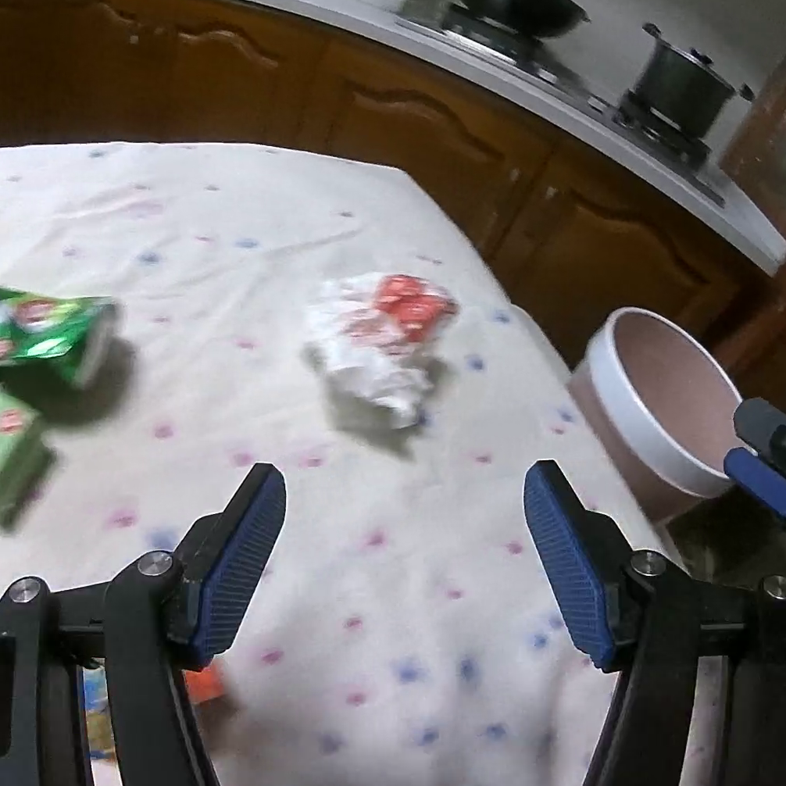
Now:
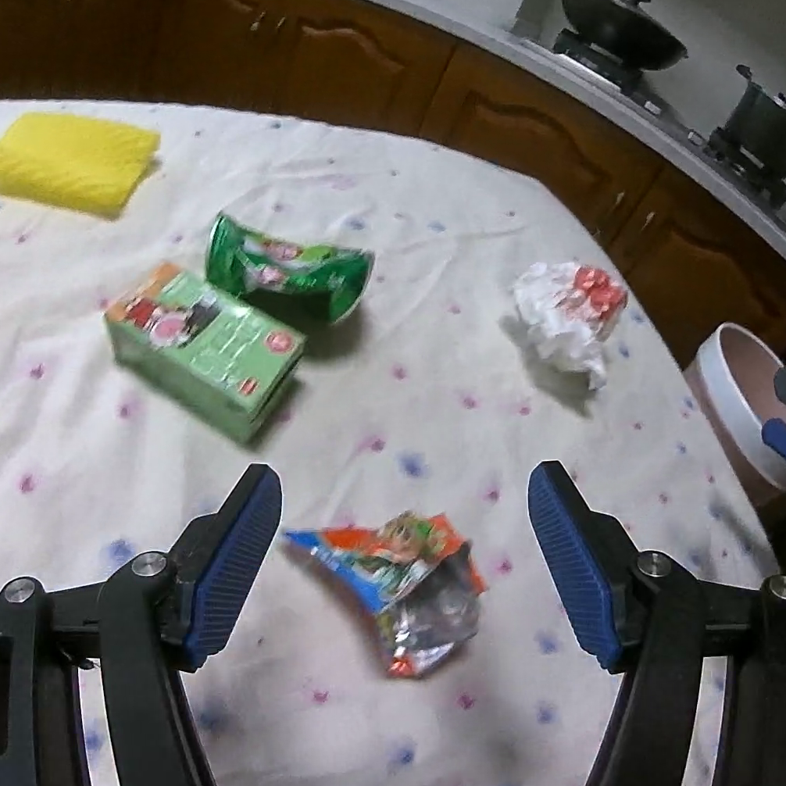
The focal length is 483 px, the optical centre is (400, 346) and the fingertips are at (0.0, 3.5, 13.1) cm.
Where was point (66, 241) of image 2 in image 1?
out of view
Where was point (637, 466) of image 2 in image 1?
[473, 514]
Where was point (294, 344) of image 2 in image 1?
[24, 422]
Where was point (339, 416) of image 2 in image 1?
[89, 489]
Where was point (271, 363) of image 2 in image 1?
out of view
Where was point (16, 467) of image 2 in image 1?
out of view
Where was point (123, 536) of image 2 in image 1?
out of view
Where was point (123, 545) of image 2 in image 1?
out of view
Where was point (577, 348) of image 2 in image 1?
[368, 384]
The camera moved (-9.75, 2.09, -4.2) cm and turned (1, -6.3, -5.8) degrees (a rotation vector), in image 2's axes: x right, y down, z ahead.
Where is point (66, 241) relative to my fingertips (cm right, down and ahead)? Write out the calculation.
Same point in image 1: out of view, so can't triangulate
Depth ≈ 24.1 cm
Right of the camera ≈ -20.6 cm
Down from the camera ≈ -6.5 cm
From the fingertips = (right, down, depth) − fingertips = (-20.6, -6.5, 24.1) − (0.0, 3.5, 13.1) = (-20.6, -10.0, 11.0) cm
If I closed now, would that point be between the fingertips? no
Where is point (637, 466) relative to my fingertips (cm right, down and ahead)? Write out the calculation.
Same point in image 1: (473, 514)
Lens distortion: too large to triangulate
Depth ≈ 28.6 cm
Right of the camera ≈ 15.8 cm
Down from the camera ≈ 7.9 cm
From the fingertips = (right, down, depth) − fingertips = (15.8, 7.9, 28.6) − (0.0, 3.5, 13.1) = (15.8, 4.4, 15.5) cm
If I closed now, would that point be between the fingertips? no
